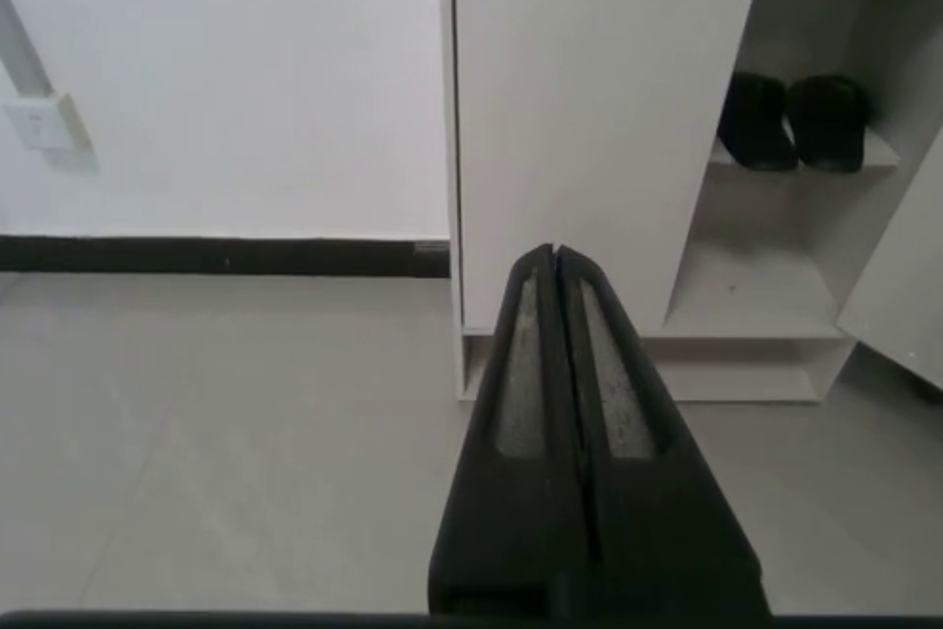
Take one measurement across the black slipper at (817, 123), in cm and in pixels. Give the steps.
Real size ≈ 8.3 cm
Endpoints: (789, 123), (865, 123)
Apparent size = 865 - 789 = 76 px
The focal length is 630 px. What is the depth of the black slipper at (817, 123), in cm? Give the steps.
Depth = focal length · real size / apparent size = 630 · 8.3 / 76 = 68.8 cm
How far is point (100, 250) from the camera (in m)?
1.007
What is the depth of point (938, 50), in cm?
63.2
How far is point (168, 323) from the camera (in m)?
0.962
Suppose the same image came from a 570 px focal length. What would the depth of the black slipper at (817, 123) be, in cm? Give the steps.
Depth = focal length · real size / apparent size = 570 · 8.3 / 76 = 62.2 cm
